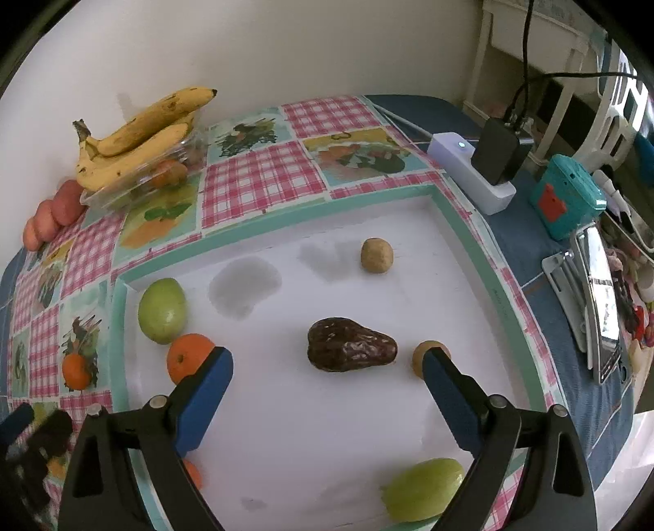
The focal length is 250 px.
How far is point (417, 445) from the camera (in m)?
0.130
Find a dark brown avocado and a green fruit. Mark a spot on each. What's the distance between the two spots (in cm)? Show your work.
Dark brown avocado: pixel (351, 345), depth ≈ 13.7 cm
Green fruit: pixel (163, 310), depth ≈ 14.3 cm
Difference across the image ≈ 12.5 cm
Depth difference = 14.3 − 13.7 = 0.6 cm
Straight-line distance = √(difference across the image² + depth difference²) = √(12.5² + 0.6²) = 12.5 cm
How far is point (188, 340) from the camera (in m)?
0.136
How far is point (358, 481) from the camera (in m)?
0.121
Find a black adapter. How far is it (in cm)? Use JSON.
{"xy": [482, 167], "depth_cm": 20.1}
